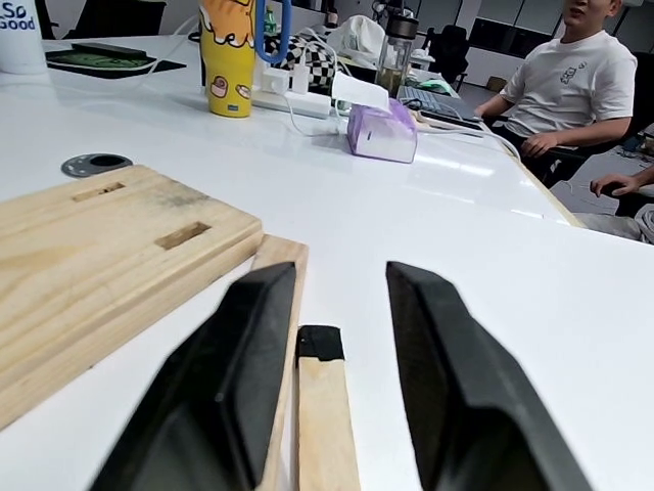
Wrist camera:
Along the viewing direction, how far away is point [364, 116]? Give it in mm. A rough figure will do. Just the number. 447
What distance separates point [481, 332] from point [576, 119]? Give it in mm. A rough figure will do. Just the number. 1641
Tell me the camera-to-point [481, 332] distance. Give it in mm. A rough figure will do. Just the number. 65
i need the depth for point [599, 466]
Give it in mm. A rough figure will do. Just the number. 152
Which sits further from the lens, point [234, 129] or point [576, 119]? point [576, 119]
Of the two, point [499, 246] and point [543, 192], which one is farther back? point [543, 192]
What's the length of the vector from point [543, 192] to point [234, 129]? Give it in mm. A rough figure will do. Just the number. 484
